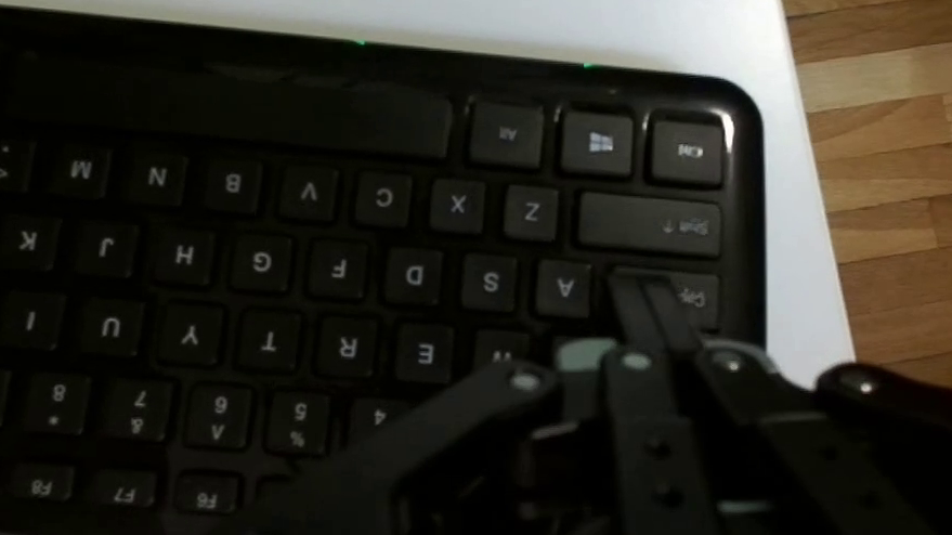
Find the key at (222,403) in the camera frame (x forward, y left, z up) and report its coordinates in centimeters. (19.0, 6.3, -3.8)
